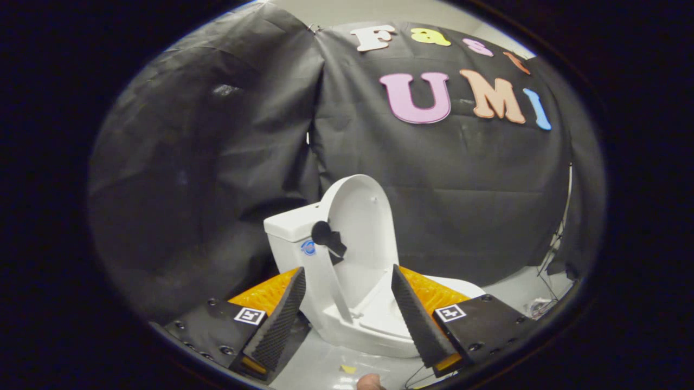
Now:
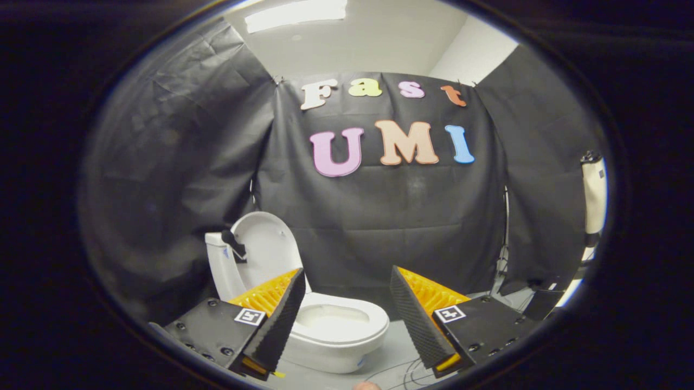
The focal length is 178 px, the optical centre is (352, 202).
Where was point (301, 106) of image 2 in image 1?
[357, 48]
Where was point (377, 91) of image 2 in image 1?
[445, 41]
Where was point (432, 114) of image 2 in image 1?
[508, 74]
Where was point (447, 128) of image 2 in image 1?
[524, 90]
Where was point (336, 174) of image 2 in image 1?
[421, 121]
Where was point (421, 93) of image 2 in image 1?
[489, 52]
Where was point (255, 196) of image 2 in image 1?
[315, 150]
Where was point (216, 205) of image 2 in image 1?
[270, 170]
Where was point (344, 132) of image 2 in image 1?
[423, 75]
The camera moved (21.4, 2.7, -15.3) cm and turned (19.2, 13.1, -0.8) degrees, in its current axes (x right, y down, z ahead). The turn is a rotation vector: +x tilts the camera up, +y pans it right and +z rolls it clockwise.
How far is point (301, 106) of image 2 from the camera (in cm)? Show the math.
Same point in image 1: (357, 48)
Lens distortion: too large to triangulate
Depth: about 97.5 cm
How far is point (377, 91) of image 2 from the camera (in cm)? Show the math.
Same point in image 1: (445, 41)
Lens distortion: too large to triangulate
Depth: about 95.6 cm
